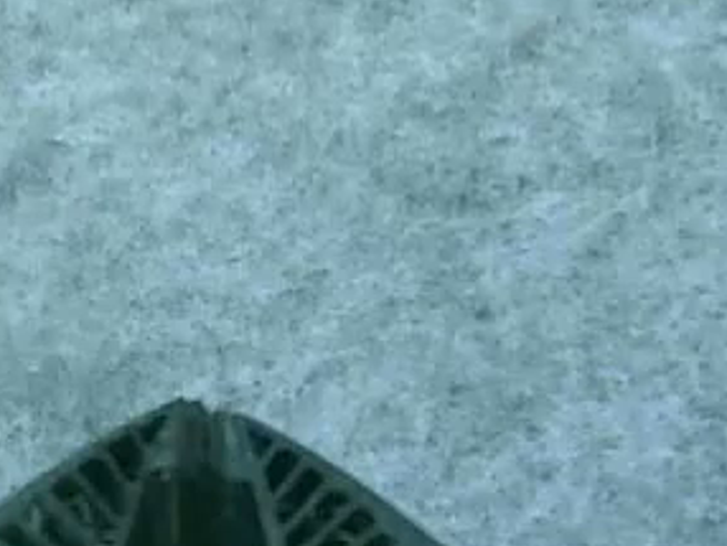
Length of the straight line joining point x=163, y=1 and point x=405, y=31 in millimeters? 40 mm.
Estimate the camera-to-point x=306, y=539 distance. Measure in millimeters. 107 mm.
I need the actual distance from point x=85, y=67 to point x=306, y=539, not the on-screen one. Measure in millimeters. 100 mm.
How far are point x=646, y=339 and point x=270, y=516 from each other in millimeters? 70 mm.
